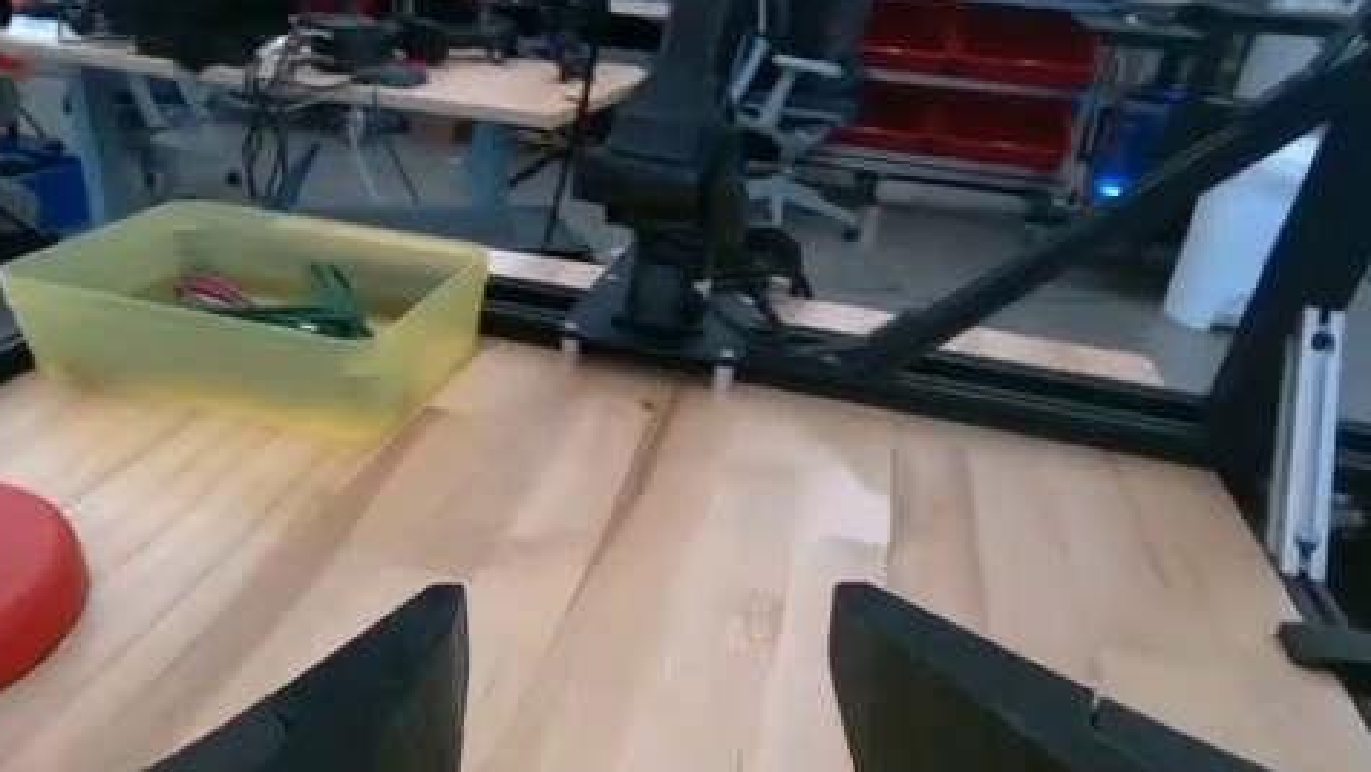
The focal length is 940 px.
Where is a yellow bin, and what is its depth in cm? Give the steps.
Position in the image: (67, 303)
Edge pixels: (0, 274), (472, 352)
Size in pixels = sqrt((472 - 0)^2 + (352 - 274)^2) = 478 px
Real size: about 28.6 cm
Depth = focal length * real size / size in pixels = 940 * 28.6 / 478 = 56.2 cm
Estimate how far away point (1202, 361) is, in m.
2.970
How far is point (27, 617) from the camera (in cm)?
36.2
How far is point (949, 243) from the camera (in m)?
3.647
